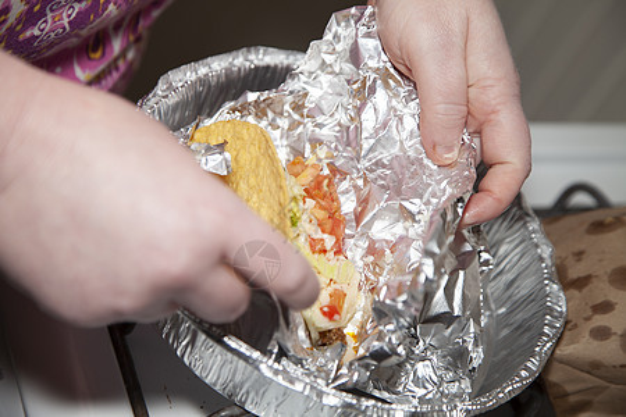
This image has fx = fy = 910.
how long the taco in real life
A. 7.5 cm
B. 24.2 cm
C. 13.5 cm
D. 43.2 cm
Answer: C. 13.5 cm
